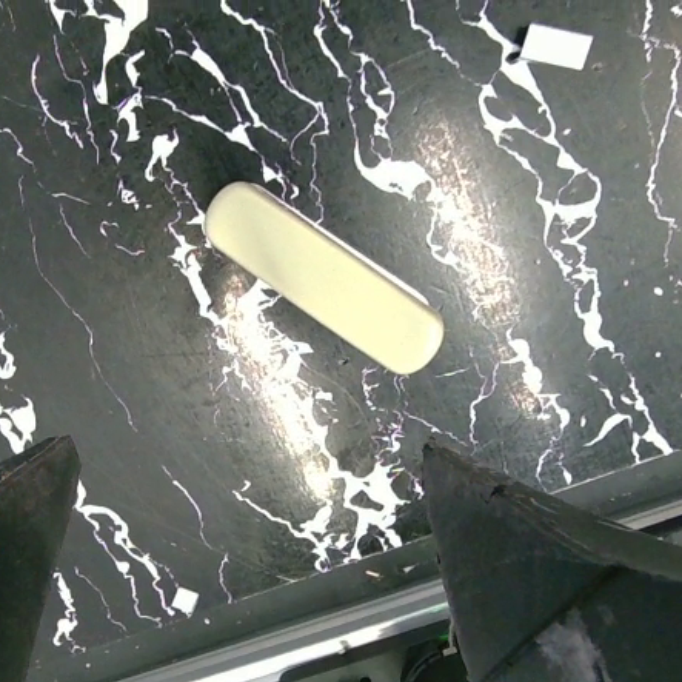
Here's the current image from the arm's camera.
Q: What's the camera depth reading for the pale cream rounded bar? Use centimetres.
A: 22.9
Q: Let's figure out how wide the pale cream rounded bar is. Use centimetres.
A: 3.0
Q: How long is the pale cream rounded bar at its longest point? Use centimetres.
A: 10.3
